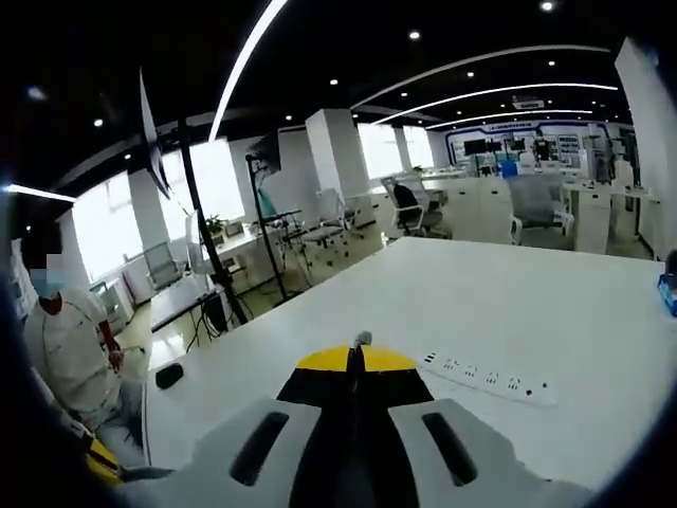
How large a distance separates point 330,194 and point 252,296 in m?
1.861

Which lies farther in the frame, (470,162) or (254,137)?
(470,162)

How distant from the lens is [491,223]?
2.056 meters

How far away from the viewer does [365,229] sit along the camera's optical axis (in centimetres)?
434.7

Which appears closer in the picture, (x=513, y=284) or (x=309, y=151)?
(x=513, y=284)

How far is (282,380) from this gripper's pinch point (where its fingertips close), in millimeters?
351

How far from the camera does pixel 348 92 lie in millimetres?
3535

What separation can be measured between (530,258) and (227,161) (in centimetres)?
502.9

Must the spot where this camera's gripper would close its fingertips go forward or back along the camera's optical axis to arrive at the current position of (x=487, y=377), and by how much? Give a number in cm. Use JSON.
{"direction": "forward", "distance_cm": 14.3}

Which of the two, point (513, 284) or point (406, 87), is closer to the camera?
point (513, 284)

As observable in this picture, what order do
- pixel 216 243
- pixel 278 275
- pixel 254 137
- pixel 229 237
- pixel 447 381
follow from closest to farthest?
1. pixel 447 381
2. pixel 278 275
3. pixel 216 243
4. pixel 229 237
5. pixel 254 137

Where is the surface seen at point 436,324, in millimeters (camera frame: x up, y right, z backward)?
(-167, 186, -441)

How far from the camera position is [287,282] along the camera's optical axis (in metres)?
2.684

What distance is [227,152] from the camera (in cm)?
395.9

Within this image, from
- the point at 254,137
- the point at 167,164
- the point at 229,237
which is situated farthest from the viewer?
the point at 254,137

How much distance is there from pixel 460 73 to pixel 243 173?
483.2cm

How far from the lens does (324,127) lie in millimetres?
3951

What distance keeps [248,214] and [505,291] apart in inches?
186.80

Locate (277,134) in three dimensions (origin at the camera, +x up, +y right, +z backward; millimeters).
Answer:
(862, -557, -1500)

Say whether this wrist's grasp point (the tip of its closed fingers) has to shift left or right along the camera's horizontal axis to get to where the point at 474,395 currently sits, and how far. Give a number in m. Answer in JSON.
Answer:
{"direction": "right", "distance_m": 0.179}

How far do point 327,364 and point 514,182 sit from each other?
2232 millimetres

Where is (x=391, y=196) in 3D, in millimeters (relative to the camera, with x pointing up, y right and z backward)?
(557, 452, -2374)

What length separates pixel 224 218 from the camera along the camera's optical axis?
404.8 centimetres

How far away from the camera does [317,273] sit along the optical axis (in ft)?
8.992

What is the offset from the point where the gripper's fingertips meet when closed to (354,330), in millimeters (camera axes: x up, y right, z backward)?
(-136, -1, -363)

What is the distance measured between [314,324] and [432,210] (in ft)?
8.206

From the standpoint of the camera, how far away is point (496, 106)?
14.079 feet
